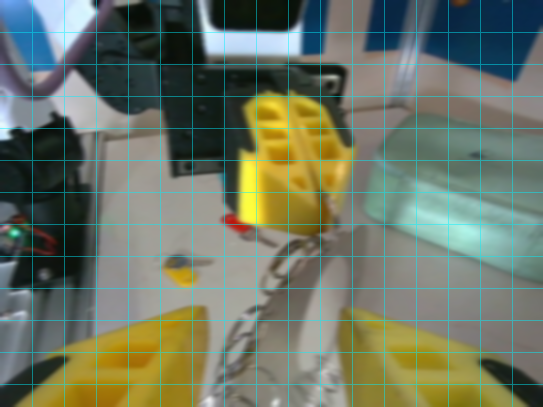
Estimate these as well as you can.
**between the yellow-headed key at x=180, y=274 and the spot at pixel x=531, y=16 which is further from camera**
spot at pixel x=531, y=16

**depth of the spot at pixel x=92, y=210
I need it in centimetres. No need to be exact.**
47

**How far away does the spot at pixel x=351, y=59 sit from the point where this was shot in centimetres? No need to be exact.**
79

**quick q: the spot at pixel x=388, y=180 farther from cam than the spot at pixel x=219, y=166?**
Yes.

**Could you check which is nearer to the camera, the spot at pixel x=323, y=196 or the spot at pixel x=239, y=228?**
spot at pixel x=323, y=196

